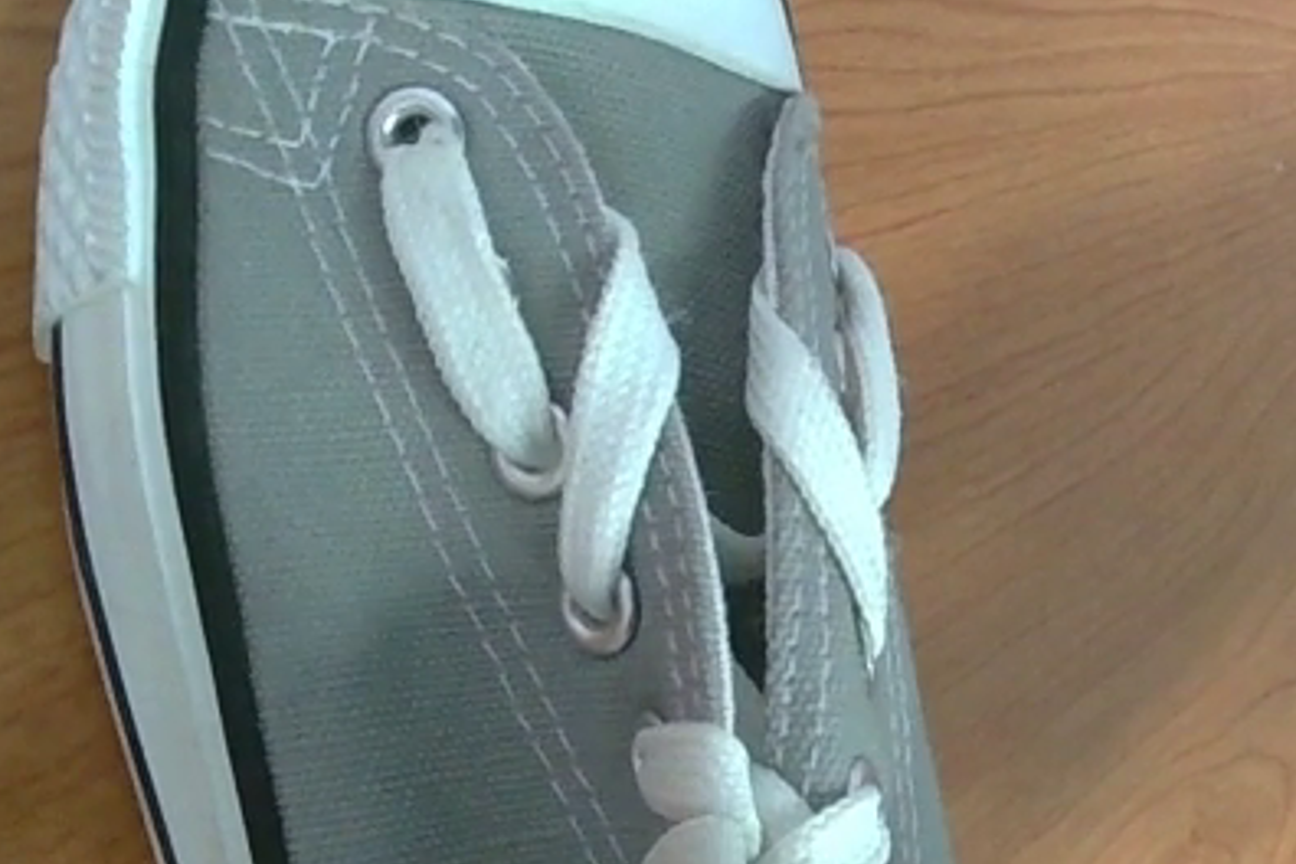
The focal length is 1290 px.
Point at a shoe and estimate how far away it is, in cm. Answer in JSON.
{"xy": [466, 345], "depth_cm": 12.2}
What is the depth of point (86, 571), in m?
0.125
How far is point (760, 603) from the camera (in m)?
0.121
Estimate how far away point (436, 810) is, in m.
0.122
